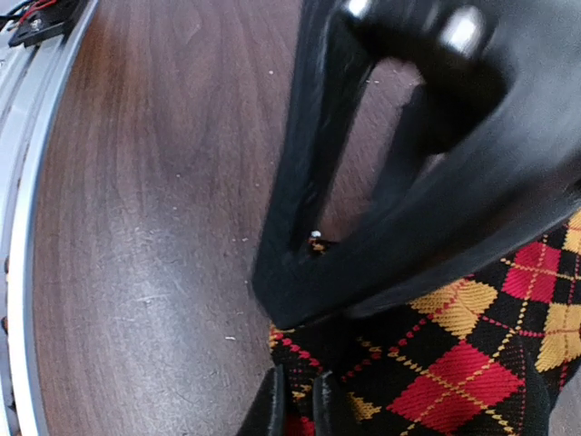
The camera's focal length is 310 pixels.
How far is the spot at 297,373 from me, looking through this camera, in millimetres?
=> around 83 mm
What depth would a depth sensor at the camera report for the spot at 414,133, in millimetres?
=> around 89 mm
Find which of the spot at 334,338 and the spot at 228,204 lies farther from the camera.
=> the spot at 228,204
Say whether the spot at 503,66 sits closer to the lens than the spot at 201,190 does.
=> yes
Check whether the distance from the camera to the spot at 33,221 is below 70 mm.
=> no
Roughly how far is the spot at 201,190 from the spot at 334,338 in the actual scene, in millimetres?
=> around 79 mm
